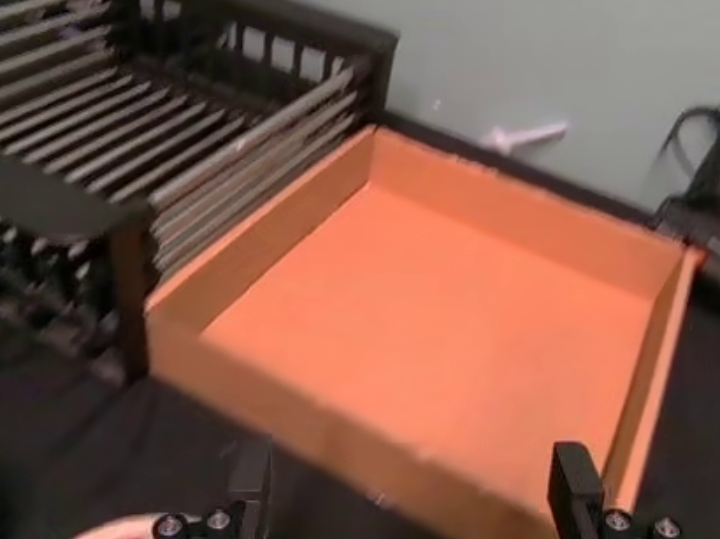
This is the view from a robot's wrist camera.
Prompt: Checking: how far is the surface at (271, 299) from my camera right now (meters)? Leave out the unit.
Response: 0.352

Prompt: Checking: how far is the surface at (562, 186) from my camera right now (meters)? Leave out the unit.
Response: 0.477

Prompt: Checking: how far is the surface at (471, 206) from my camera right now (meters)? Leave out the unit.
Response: 0.415

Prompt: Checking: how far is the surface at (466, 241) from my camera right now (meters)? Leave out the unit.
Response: 0.412

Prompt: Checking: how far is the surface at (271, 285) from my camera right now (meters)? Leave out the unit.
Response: 0.360

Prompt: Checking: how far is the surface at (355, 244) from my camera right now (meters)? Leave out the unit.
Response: 0.396

